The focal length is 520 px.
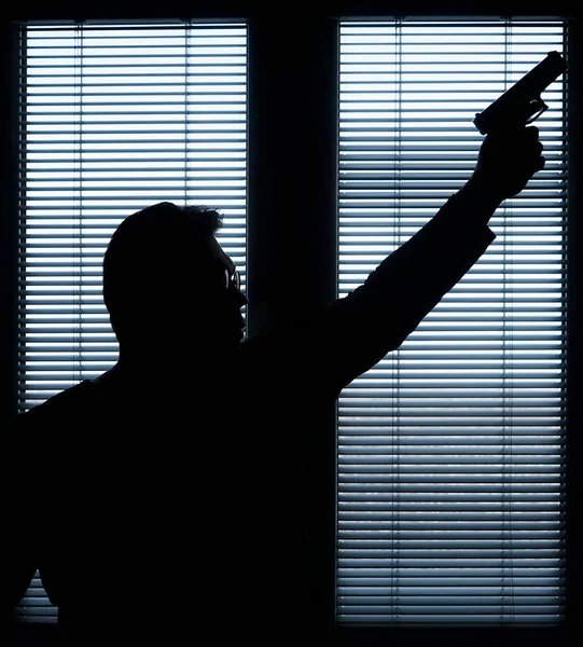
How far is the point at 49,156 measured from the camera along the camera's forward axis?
52.9 inches

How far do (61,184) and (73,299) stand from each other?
0.97 feet

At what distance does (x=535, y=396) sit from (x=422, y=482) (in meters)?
0.35

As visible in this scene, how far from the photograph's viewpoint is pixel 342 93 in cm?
131

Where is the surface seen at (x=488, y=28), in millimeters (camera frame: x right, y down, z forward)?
(499, -746, 1311)

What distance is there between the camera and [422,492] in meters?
1.28

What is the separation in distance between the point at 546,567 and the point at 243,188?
121cm

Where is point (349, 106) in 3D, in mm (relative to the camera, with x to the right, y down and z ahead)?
(148, -552, 1315)

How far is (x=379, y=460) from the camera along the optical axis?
1287 millimetres

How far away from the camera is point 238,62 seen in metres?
1.33

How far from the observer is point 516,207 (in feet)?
4.29

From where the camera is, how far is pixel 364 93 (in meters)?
1.31

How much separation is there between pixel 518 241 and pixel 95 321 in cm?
109

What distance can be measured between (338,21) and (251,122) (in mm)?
338

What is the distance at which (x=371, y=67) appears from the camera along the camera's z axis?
1308 millimetres

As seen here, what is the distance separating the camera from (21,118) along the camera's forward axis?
4.43 ft

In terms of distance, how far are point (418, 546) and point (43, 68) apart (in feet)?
5.08

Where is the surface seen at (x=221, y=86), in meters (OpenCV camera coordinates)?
(-0.18, -0.61, 1.33)
